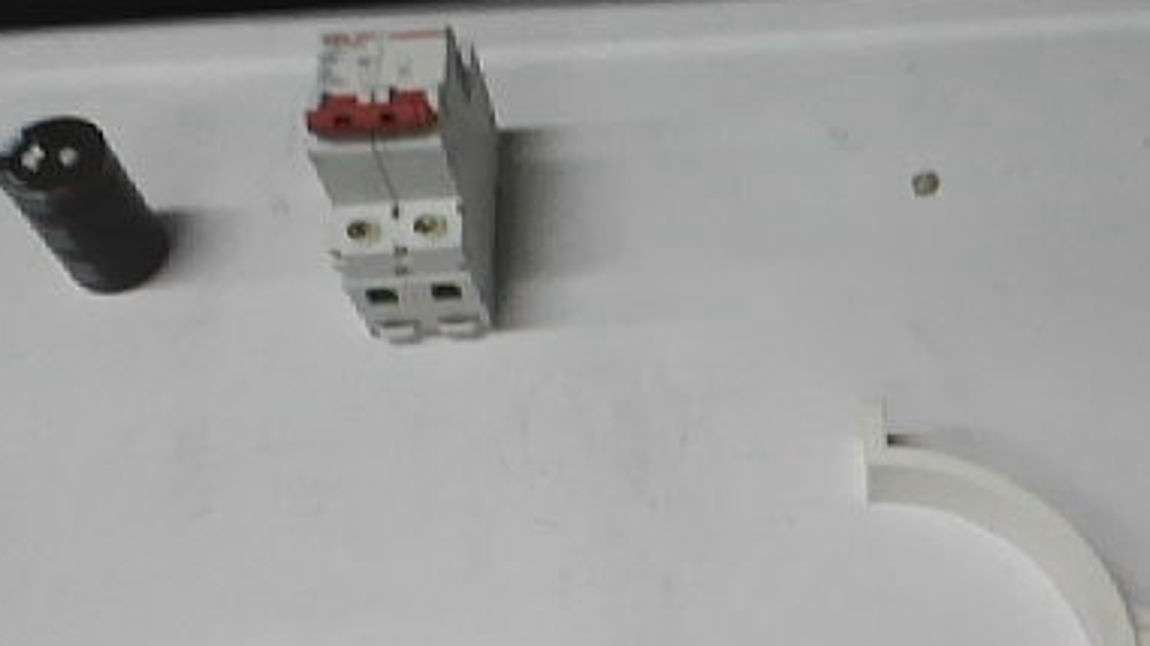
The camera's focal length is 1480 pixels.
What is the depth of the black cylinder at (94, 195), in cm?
40.6
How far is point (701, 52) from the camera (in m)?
0.482
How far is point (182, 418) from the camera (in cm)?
41.8
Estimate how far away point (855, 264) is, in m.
0.438
